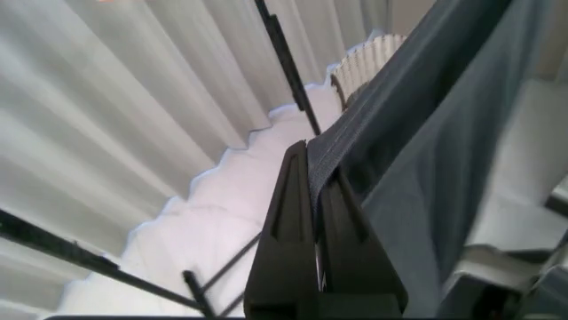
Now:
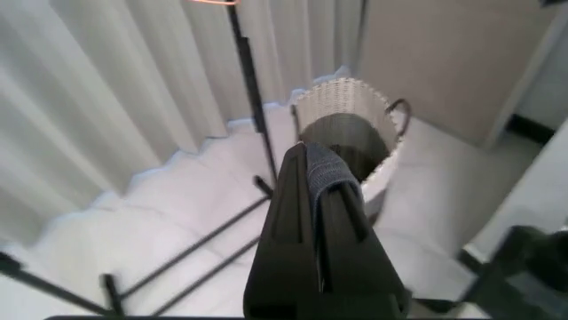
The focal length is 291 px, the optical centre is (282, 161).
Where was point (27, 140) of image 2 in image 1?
[98, 162]
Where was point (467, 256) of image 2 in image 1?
[554, 201]
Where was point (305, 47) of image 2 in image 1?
[332, 19]
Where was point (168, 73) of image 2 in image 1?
[204, 75]
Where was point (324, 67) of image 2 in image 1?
[355, 36]
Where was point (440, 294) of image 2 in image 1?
[532, 243]
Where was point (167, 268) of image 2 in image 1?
[238, 259]
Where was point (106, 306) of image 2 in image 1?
[192, 298]
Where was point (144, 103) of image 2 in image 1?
[188, 109]
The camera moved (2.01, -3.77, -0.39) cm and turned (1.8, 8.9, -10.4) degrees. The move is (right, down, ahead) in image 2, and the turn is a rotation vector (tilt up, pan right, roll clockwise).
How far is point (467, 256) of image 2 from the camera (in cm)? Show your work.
In image 1: (554, 201)
Lens distortion: small
With the camera's turn undone = (554, 201) rotated by (-1.8, -8.9, 10.4) degrees = (471, 245)
Disparity in y = 245 - 256 = -11 px
Pixels from centre = 245 - 161 = 84 px
Depth = (focal length × move down - pixels from centre × move ahead) / disparity = (291 × (-3.77) - 84 × (-0.39)) / (-11) = (-1097.07 - (-32.76)) / (-11) = -1064.31 / (-11) = 96.8 cm
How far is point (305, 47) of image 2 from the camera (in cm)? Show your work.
In image 1: (332, 19)
Lens distortion: small
With the camera's turn undone = (332, 19) rotated by (-1.8, -8.9, 10.4) degrees = (309, 40)
Disparity in y = 40 - 47 = -7 px, too small to triangulate
Depth ≈ 157.0 cm
